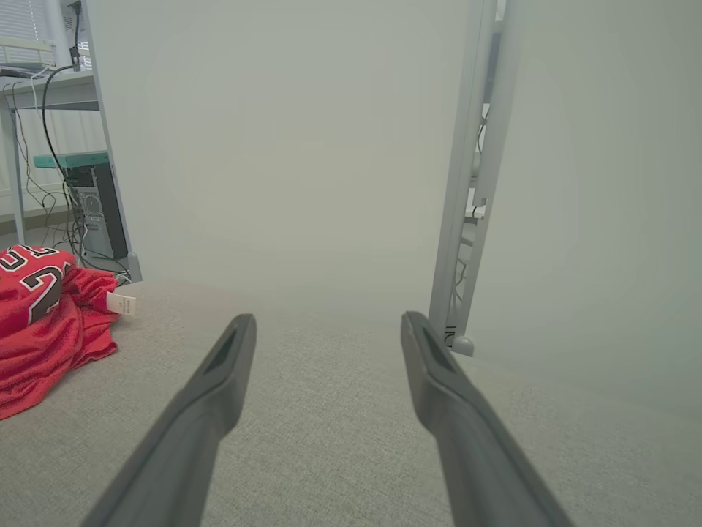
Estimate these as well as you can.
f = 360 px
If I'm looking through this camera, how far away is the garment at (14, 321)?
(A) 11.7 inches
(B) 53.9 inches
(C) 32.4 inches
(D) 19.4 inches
A
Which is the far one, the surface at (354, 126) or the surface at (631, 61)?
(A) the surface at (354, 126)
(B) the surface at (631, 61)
A
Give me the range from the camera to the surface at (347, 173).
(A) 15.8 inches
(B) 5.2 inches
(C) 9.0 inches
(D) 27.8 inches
D
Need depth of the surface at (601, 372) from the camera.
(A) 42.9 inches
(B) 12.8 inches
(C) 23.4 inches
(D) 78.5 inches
C
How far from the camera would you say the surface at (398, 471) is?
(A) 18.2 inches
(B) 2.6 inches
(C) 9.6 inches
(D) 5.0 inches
C
